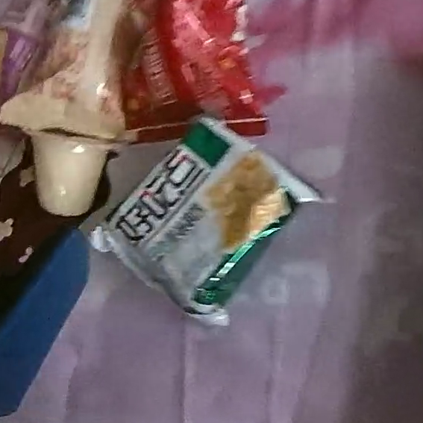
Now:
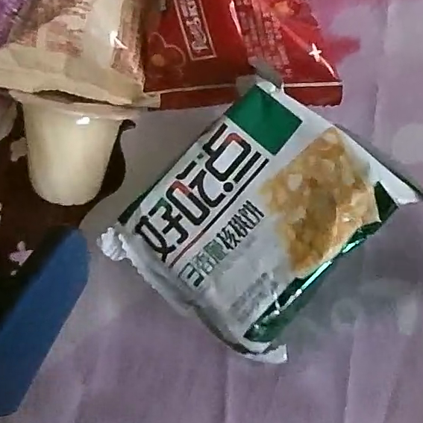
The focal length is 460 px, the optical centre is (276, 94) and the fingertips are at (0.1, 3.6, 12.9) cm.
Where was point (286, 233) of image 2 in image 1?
[221, 223]
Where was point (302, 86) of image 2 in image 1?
[238, 121]
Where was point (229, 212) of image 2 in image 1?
[182, 210]
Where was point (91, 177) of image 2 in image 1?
[85, 194]
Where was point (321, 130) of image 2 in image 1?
[246, 150]
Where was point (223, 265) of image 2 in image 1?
[177, 247]
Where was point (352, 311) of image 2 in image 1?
[278, 287]
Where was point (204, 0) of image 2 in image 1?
[166, 59]
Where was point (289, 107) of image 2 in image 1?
[223, 135]
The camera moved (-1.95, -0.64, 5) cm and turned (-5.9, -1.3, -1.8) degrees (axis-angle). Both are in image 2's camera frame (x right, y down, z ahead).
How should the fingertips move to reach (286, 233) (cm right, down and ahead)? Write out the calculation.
Match in image 1: (221, 223)
Lens distortion: small
Corrected for the turn = (221, 223) rotated by (5.9, 1.3, 1.8) degrees = (230, 171)
Parallax in y = 171 - 233 = -62 px
Pixels from centre = 171 - 94 = 77 px
Depth = (focal length × move down - pixels from centre × move ahead) / parallax = (460 × (-0.64) - 77 × 5) / (-62) = (-294.4 - 385) / (-62) = -679.4 / (-62) = 11.0 cm
Right of the camera = (x - centre x) × depth / focal length = (286 - 276) × 11.0 / 460 = 0.2 cm
Down from the camera = (y - centre y) × depth / focal length = (233 - 94) × 11.0 / 460 = 3.3 cm
Offset = (right, down, depth) - fingertips = (0.2, 3.3, 11.0) - (0.1, 3.6, 12.9) = (0.1, -0.3, -1.9) cm
Between the fingers? yes
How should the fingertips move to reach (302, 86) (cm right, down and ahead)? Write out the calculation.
Match in image 1: (238, 121)
Lens distortion: small
Corrected for the turn = (238, 121) rotated by (5.9, 1.3, 1.8) degrees = (248, 73)
Parallax in x = 248 - 302 = -54 px
Pixels from centre = 248 - 276 = -28 px
Depth = (focal length × move right - pixels from centre × move ahead) / parallax = (460 × (-1.95) - (-28) × 5) / (-54) = (-897 - (-140)) / (-54) = -757 / (-54) = 14.0 cm
Right of the camera = (x - centre x) × depth / focal length = (302 - 276) × 14.0 / 460 = 0.8 cm
Down from the camera = (y - centre y) × depth / focal length = (86 - 94) × 14.0 / 460 = -0.2 cm
Offset = (right, down, depth) - fingertips = (0.8, -0.2, 14.0) - (0.1, 3.6, 12.9) = (0.7, -3.8, 1.1) cm
Between the fingers? no
